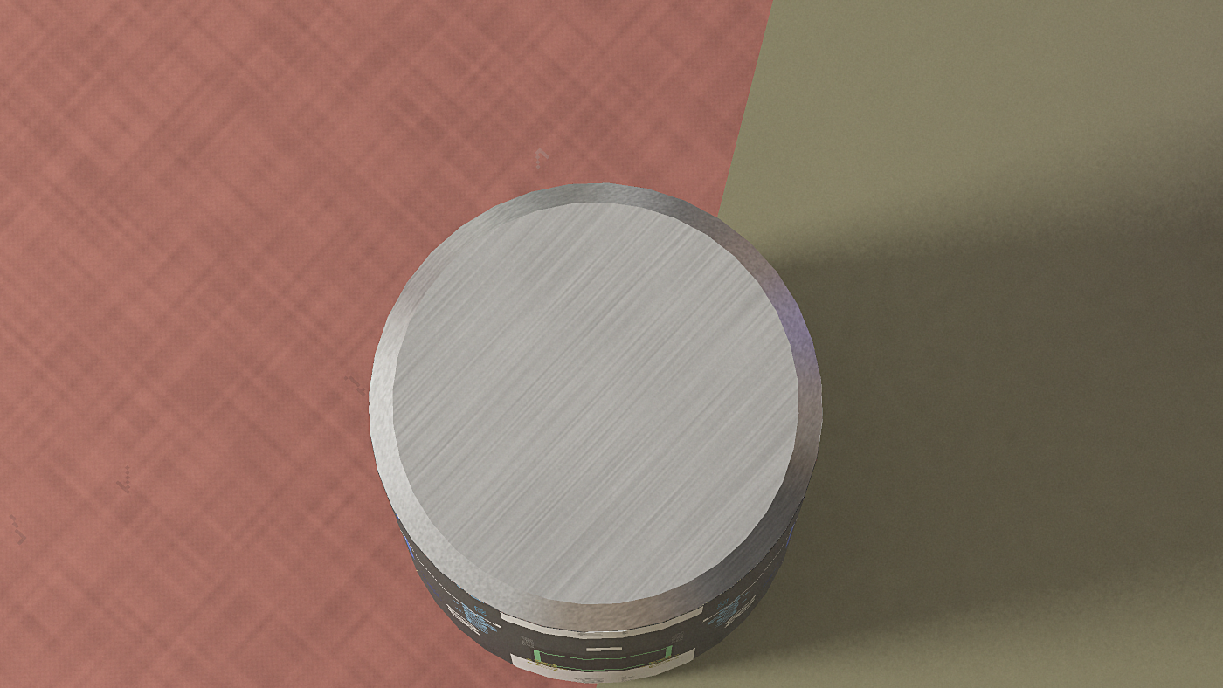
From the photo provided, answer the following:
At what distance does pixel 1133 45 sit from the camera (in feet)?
2.889

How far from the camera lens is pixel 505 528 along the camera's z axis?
2.480 ft

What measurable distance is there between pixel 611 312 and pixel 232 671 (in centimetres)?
14.0

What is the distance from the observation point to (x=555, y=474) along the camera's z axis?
757mm

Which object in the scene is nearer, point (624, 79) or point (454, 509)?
point (454, 509)

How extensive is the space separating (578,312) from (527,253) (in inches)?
0.50

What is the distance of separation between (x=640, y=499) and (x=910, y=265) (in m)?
0.134

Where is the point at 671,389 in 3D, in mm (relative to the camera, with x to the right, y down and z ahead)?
(10, 7, 759)

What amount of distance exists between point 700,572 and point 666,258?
0.052 m

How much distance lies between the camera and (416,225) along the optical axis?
2.875 feet

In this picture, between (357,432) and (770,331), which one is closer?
(770,331)

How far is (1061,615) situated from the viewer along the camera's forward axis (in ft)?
2.835

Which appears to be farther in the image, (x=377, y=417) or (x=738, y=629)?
(x=738, y=629)

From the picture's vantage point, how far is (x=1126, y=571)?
2.839ft

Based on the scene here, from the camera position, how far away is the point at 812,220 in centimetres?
87.6

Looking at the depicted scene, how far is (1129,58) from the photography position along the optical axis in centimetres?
88.0

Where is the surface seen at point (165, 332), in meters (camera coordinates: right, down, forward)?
(-0.083, -0.002, 0.873)

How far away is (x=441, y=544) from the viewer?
0.757m

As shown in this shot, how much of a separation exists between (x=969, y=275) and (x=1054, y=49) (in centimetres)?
4.6

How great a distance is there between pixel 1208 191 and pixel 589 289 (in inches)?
6.44

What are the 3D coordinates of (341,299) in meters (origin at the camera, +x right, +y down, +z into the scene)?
(-0.050, -0.008, 0.874)
